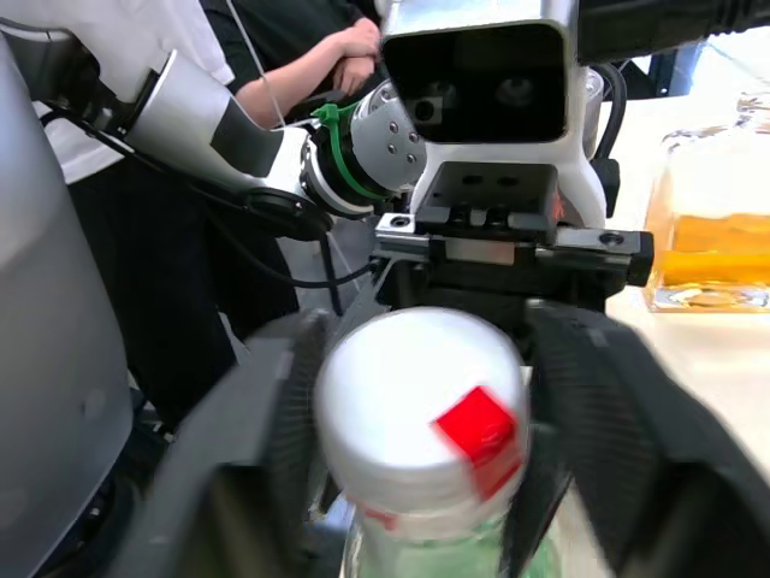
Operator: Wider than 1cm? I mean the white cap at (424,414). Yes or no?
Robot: Yes.
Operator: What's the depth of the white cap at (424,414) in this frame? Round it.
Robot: 8cm.
